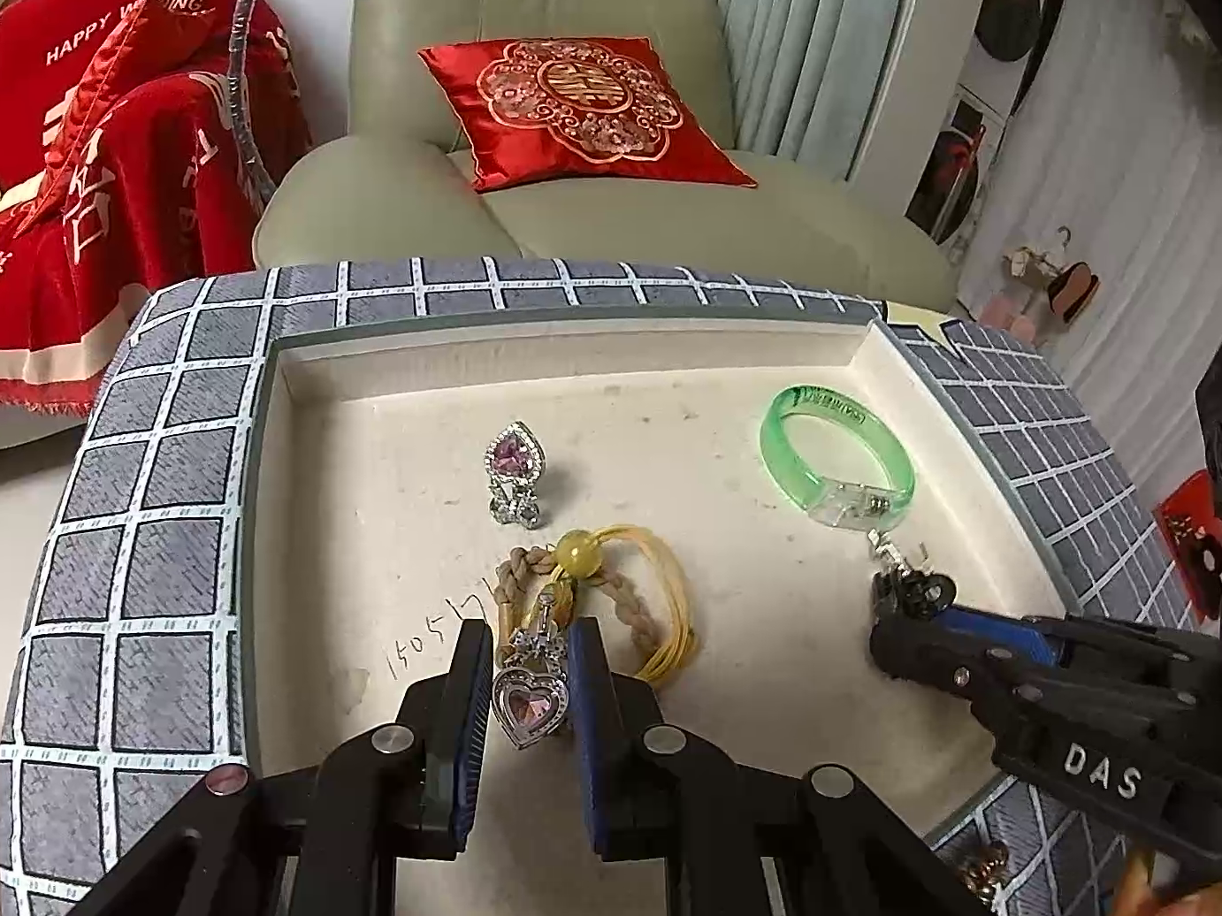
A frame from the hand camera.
How wide is the matching heart earring at (517, 466) where the fingers would close on it? Use centimeters.
=> Approx. 1.7 cm
Work out which of the cream-lined tray and the red cushion is closer to the camera.
=> The cream-lined tray
Please compare the grey checked cover and the pink heart crystal earring at (526, 705) and say which is nearer to the camera.
=> The pink heart crystal earring
